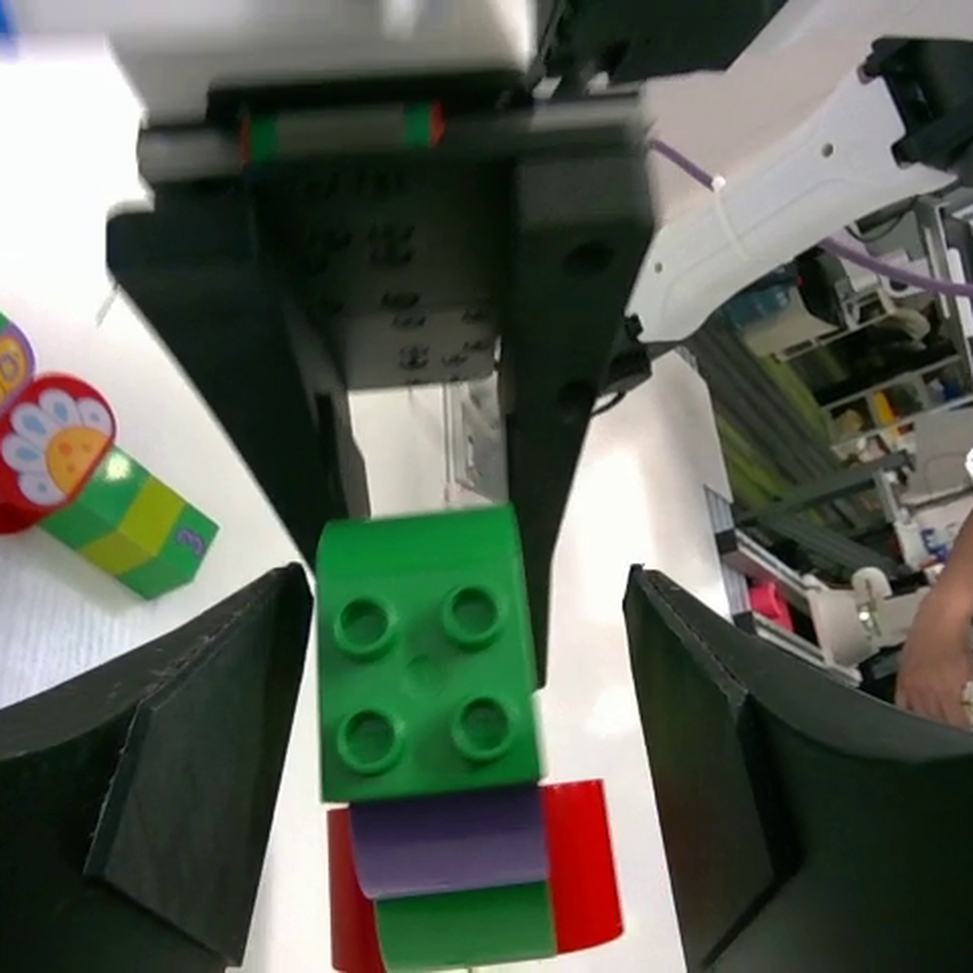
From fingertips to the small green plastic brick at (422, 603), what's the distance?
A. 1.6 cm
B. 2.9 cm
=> B
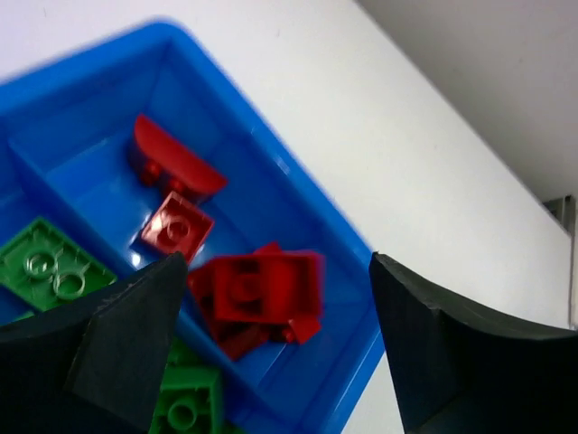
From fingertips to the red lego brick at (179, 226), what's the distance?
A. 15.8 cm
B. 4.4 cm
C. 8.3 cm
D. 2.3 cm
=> C
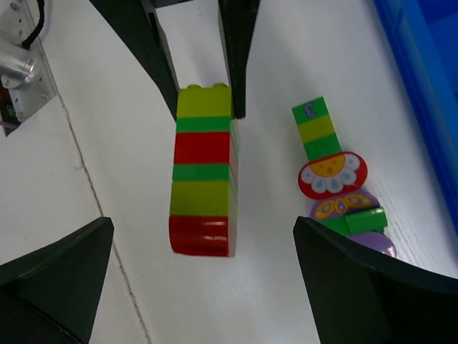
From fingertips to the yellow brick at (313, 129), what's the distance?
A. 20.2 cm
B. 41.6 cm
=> A
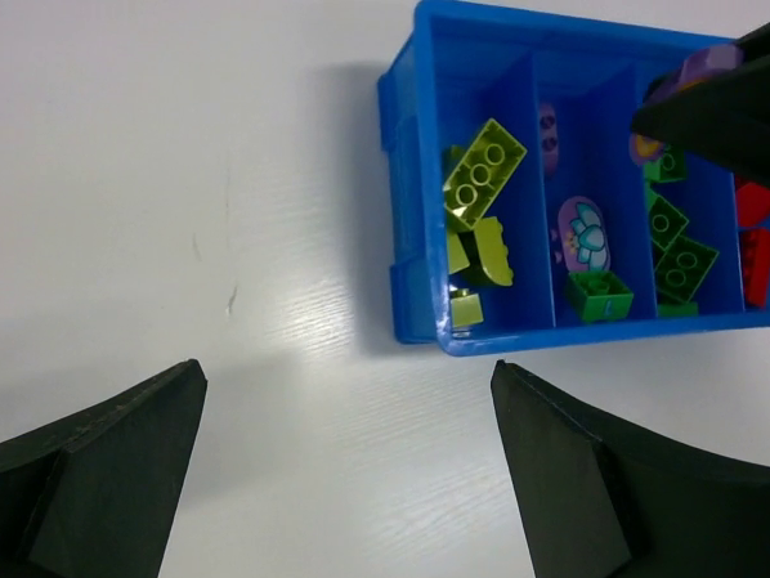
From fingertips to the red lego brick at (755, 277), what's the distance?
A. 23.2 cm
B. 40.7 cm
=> B
